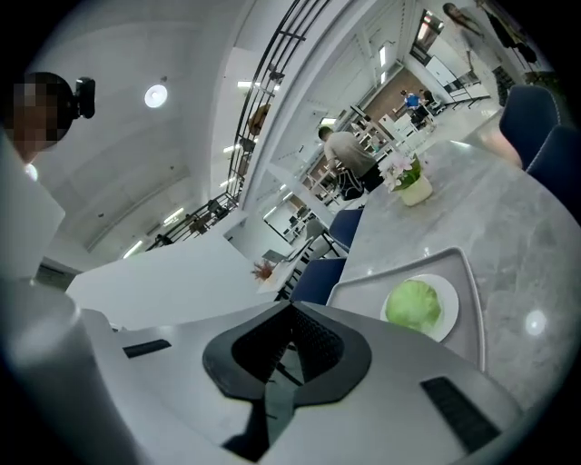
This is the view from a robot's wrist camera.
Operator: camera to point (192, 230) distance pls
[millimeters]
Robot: ~4064 millimeters.
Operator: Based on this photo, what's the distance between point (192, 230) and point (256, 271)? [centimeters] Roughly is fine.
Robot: ~414 centimeters.
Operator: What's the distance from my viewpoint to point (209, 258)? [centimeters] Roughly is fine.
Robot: ~252 centimeters.
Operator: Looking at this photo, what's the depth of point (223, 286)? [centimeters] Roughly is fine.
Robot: ~243 centimeters.
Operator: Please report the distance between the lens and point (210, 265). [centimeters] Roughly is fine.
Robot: ~247 centimeters.
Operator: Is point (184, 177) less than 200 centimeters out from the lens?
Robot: No.
